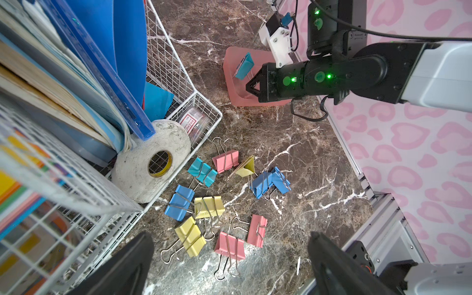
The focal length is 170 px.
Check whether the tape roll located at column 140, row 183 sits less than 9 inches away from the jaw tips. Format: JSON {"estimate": true}
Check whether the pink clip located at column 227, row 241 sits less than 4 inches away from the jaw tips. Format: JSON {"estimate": false}
